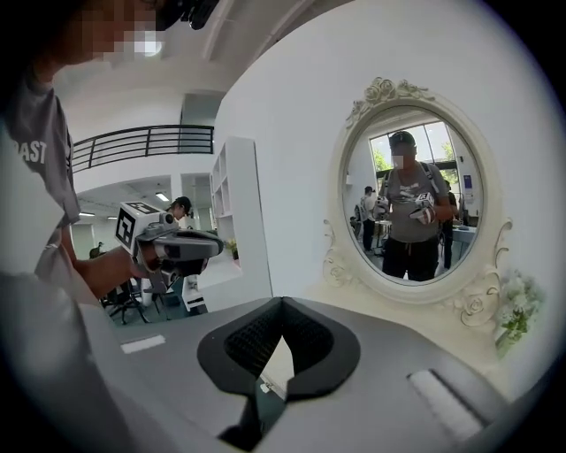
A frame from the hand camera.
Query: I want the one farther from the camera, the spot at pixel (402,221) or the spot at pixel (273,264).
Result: the spot at pixel (273,264)
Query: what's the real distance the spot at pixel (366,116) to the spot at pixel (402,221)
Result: roughly 36.9 cm
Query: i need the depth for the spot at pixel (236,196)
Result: roughly 101.2 cm
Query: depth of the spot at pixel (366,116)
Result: roughly 32.8 cm
